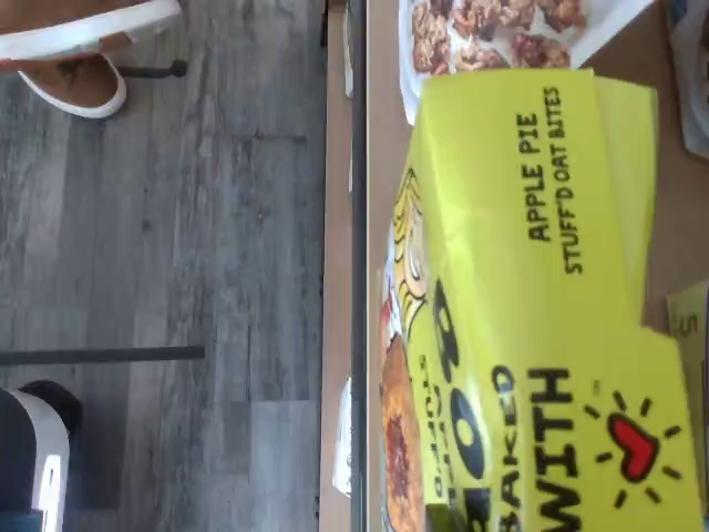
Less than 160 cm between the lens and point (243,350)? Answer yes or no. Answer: Yes
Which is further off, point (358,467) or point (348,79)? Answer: Point (348,79) lies farther out.
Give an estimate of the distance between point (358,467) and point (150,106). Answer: approx 93.5 cm
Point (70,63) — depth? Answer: Maybe 101.6 cm.
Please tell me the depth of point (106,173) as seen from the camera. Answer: Looks like 104.1 cm.
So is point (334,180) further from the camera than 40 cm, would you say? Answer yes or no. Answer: Yes
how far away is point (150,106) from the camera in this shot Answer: 107.9 cm.
